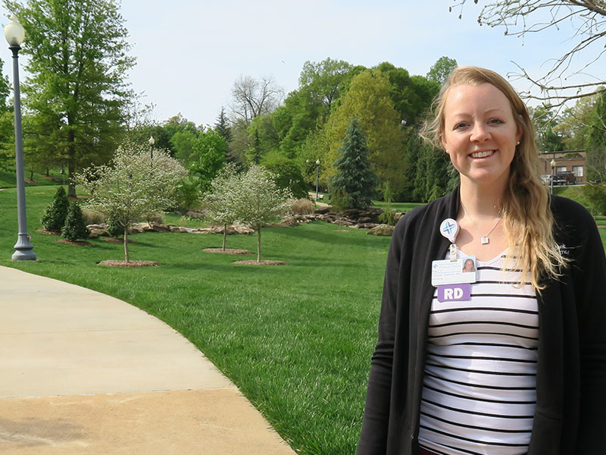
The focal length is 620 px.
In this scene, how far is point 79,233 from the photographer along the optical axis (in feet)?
76.8

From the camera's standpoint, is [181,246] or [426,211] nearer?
[426,211]

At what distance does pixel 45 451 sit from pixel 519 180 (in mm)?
2911

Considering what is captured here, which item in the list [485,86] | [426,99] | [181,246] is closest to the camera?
[485,86]

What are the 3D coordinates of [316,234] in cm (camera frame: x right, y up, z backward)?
(69, -37, -3226)

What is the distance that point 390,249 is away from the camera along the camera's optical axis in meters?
2.17

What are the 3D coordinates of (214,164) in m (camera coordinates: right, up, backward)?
(-7.10, 5.03, -49.46)

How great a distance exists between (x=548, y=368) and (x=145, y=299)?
713 cm

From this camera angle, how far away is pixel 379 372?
2103 mm

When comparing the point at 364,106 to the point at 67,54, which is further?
the point at 364,106

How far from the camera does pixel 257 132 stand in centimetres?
7212

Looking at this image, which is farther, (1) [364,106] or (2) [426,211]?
(1) [364,106]

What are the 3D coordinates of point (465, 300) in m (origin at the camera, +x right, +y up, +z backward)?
(0.48, -0.21, -1.83)

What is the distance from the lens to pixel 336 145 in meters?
50.3

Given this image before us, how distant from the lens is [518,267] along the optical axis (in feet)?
6.01

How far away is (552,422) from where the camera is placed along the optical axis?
5.82 ft

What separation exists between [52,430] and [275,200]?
67.1 ft

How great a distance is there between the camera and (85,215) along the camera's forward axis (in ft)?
91.2

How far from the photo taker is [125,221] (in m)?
20.1

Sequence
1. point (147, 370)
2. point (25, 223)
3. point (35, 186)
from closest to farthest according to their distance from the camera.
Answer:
point (147, 370)
point (25, 223)
point (35, 186)

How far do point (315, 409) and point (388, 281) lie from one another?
224 centimetres

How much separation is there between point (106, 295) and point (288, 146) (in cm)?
6047

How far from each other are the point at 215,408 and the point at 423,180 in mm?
53247
